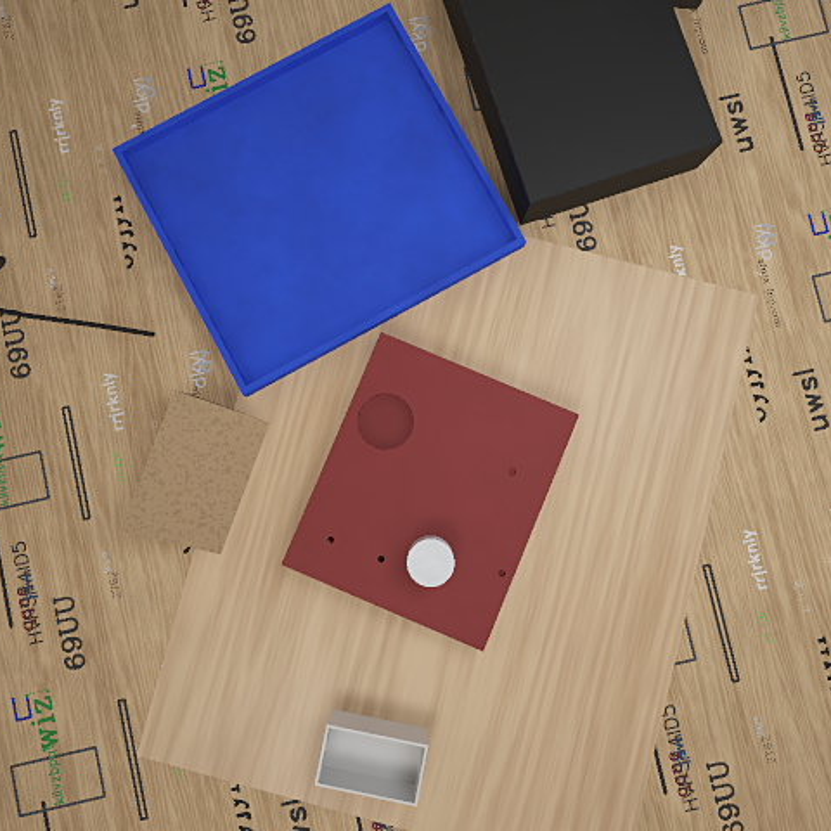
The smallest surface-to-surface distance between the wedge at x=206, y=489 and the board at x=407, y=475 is 5.2 cm.
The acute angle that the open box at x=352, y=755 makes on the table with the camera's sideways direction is 11 degrees.
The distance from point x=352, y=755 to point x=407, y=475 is 23.0 cm.
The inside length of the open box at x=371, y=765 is 7.5 cm.
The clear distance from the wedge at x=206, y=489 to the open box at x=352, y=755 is 15.5 cm.
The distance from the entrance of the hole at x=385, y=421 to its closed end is 0.6 cm.
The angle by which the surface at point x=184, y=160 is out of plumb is 90 degrees.
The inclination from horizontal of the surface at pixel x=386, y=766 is 0 degrees.
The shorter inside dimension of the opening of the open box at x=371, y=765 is 4.2 cm.
